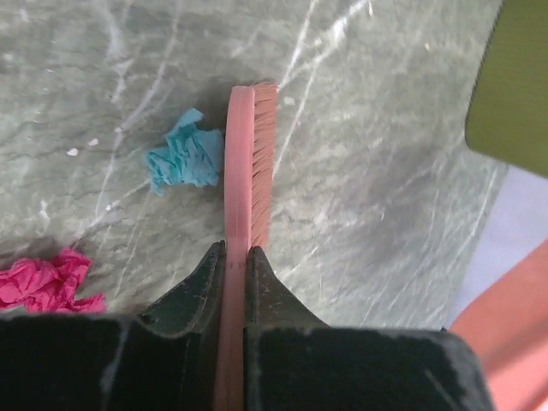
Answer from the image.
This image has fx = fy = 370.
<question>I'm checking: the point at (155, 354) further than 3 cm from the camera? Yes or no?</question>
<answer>yes</answer>
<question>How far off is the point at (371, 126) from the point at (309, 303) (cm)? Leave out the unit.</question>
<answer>17.0</answer>
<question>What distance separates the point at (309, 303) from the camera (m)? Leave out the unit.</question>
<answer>0.350</answer>
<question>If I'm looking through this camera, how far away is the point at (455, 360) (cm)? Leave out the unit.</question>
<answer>3.5</answer>
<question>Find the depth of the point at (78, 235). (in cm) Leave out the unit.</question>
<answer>19.1</answer>
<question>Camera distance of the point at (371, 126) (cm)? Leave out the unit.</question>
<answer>29.9</answer>
